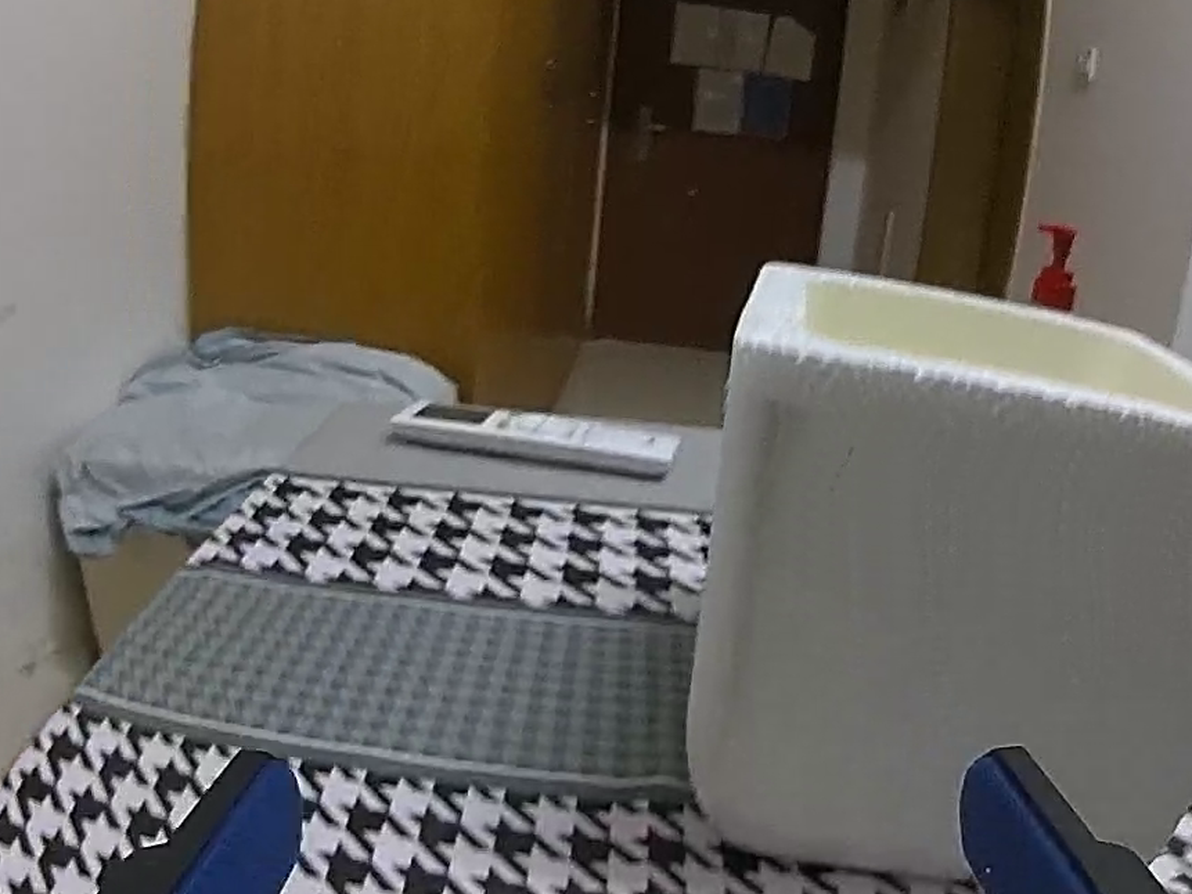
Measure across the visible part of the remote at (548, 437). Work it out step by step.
True size: about 19.3 cm
Edge pixels: (395, 416), (675, 456)
Apparent size = sqrt((675 - 395)^2 + (456 - 416)^2) = 283 px
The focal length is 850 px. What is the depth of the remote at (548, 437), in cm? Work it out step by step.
Distance from the camera = focal length * true size / apparent size = 850 * 19.3 / 283 = 58.0 cm
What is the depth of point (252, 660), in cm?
33.0
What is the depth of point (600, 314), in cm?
404.2
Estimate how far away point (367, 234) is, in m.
1.430
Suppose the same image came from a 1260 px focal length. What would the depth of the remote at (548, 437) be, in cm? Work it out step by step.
Distance from the camera = focal length * true size / apparent size = 1260 * 19.3 / 283 = 85.9 cm
